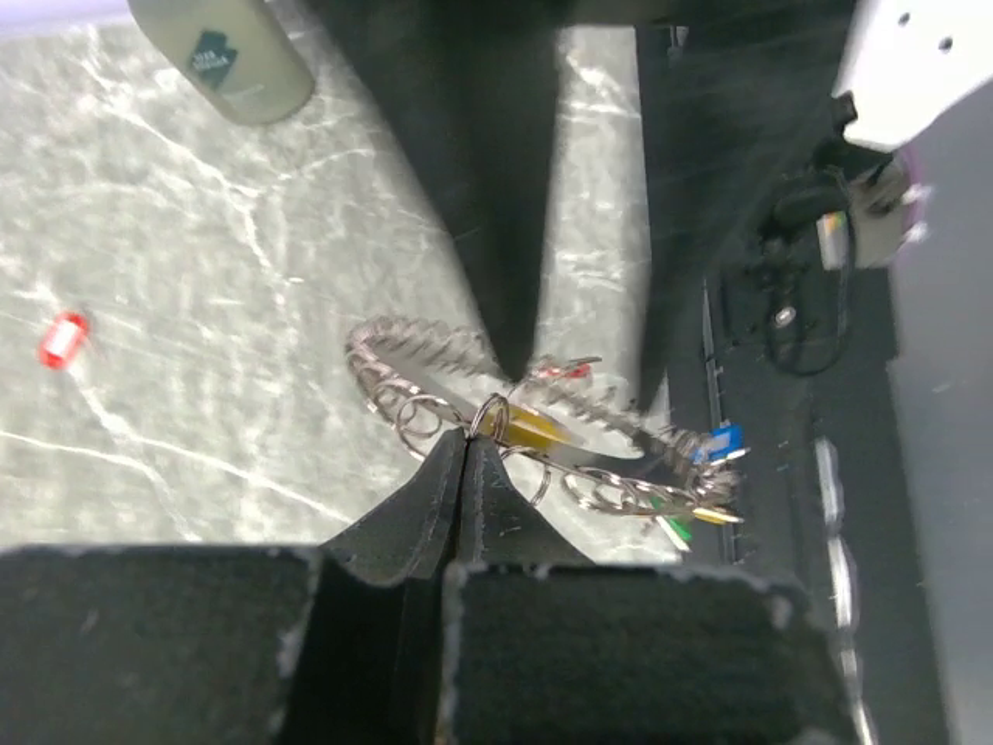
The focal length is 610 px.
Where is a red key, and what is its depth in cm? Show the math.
Pixel: (64, 340)
Edge pixels: (48, 365), (79, 315)
Apparent size = sqrt((79 - 48)**2 + (365 - 315)**2) = 59 px
Actual size ~ 4.8 cm
Distance = focal length * actual size / apparent size = 610 * 4.8 / 59 = 49.6 cm
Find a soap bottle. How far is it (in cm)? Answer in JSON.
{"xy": [233, 50], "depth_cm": 42.5}
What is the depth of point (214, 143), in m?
0.513
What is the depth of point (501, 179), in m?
0.108
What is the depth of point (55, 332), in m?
0.501
